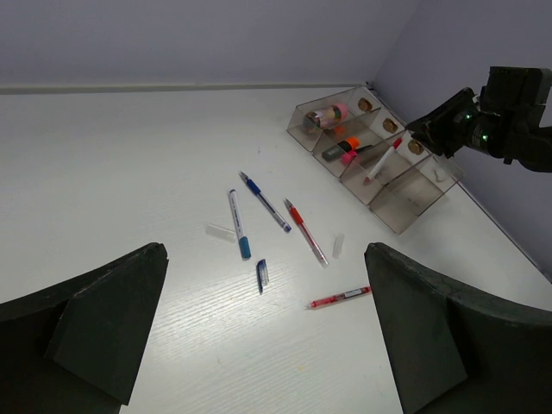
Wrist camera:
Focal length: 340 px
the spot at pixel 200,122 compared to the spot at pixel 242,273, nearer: The spot at pixel 242,273
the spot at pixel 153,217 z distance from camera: 47 cm
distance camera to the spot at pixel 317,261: 52 cm
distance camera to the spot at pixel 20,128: 49 cm
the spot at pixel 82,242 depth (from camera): 42 cm
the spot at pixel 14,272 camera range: 37 cm
